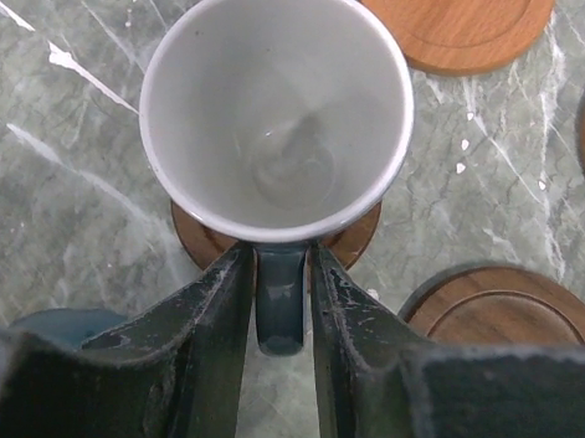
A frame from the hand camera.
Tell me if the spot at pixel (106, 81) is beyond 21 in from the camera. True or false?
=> False.
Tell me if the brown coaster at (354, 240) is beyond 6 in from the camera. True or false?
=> True.
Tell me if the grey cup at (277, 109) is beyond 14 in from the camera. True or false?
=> False.
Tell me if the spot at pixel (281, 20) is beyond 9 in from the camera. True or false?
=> False.
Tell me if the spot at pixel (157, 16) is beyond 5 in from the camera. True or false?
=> True.
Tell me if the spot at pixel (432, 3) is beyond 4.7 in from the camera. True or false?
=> True.
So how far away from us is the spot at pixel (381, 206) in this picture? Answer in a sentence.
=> I'd estimate 8 in.
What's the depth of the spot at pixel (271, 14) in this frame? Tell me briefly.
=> Roughly 5 in.
